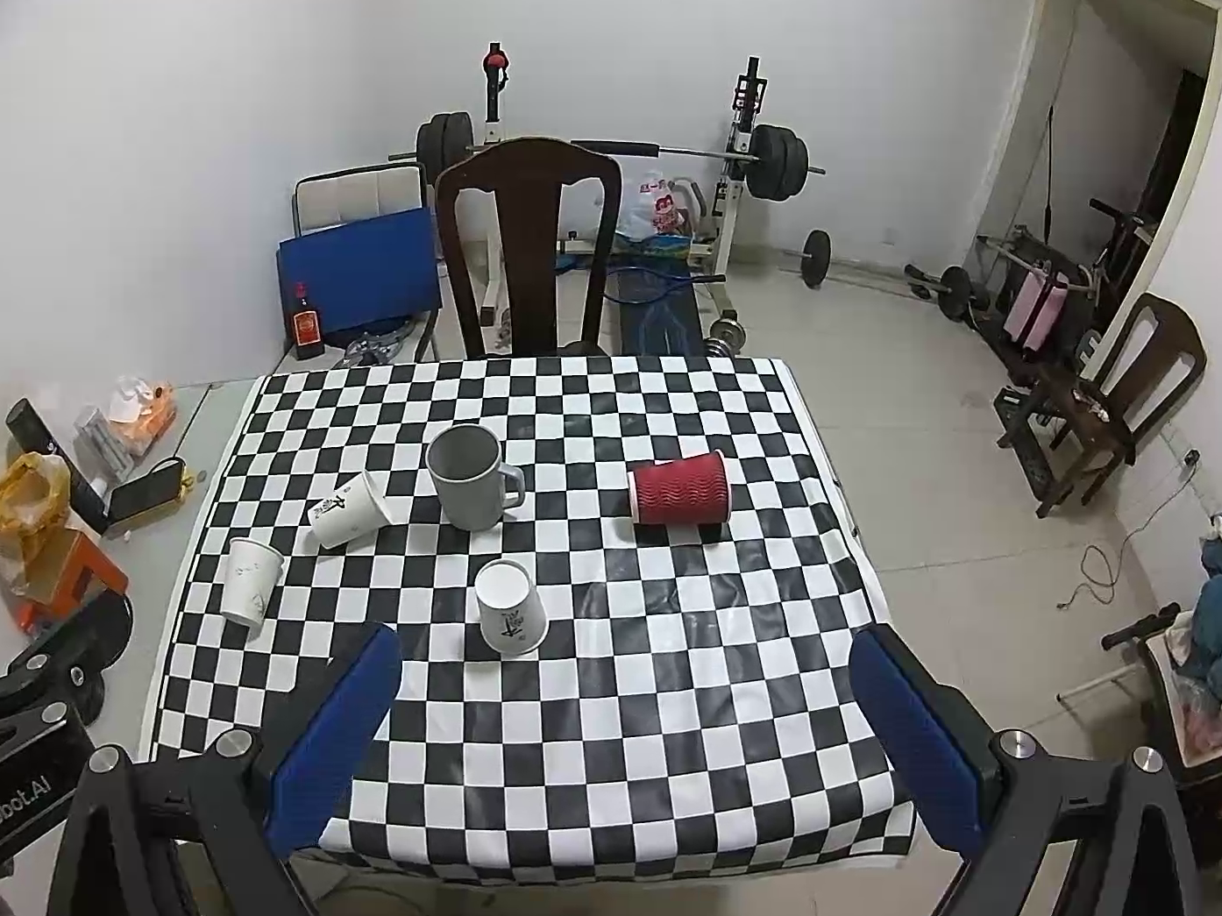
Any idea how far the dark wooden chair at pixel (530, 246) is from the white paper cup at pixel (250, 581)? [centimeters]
94.5 cm.
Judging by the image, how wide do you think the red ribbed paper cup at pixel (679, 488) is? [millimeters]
76 mm.
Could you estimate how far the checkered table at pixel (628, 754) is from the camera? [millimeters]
463 mm.
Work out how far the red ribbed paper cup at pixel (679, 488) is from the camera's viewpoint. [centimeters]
59.3 cm.
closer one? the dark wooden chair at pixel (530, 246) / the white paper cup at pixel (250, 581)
The white paper cup.
